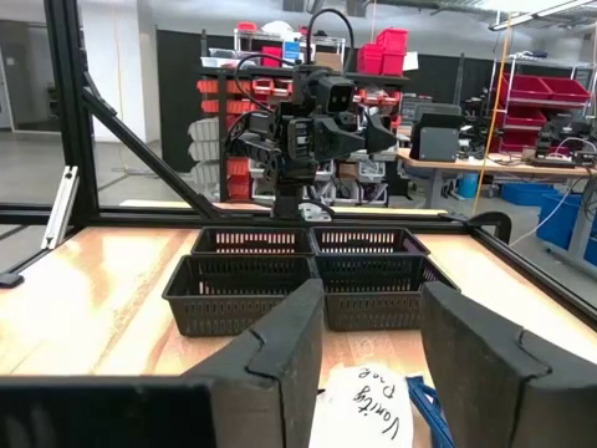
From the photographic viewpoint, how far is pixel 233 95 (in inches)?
103.17

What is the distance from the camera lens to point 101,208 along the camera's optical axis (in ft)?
2.588

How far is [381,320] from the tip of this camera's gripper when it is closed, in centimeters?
34.5

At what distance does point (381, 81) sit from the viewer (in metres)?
2.216

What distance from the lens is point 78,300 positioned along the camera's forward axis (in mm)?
493

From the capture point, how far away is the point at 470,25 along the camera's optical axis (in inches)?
187.83

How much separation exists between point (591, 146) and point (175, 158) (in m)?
3.967

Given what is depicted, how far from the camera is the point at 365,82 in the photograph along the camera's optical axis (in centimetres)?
224.3

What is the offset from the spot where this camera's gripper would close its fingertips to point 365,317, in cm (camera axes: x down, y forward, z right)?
(8.3, 32.3, 5.4)

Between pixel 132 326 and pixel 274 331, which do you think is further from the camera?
pixel 132 326

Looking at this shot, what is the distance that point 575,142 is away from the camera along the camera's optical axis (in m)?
2.767

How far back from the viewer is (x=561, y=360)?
5.9cm

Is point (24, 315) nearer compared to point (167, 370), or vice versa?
point (167, 370)

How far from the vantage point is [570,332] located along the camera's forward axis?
0.441 meters

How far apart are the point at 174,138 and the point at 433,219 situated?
4.218 meters

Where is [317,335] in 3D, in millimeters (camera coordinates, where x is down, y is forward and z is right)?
(24, 88, 4)

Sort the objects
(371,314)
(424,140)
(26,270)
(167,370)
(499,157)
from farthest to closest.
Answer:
(499,157) → (424,140) → (26,270) → (371,314) → (167,370)

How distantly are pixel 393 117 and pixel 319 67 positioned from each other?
1.836m

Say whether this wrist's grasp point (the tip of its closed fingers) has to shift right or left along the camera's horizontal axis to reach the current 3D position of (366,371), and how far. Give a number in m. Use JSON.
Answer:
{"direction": "right", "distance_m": 0.032}

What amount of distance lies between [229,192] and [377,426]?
2.682 metres

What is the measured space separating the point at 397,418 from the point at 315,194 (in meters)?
0.576

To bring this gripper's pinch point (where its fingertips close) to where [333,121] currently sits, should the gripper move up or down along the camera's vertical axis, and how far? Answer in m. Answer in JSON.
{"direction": "up", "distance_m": 0.173}

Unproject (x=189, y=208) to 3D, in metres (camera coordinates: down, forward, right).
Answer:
(-0.030, 0.799, -0.210)

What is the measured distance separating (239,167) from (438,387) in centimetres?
278.0

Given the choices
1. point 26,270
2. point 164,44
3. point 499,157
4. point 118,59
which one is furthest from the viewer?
point 118,59

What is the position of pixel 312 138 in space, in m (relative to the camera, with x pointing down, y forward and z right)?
(-0.120, 0.564, 0.021)

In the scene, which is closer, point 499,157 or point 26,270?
point 26,270
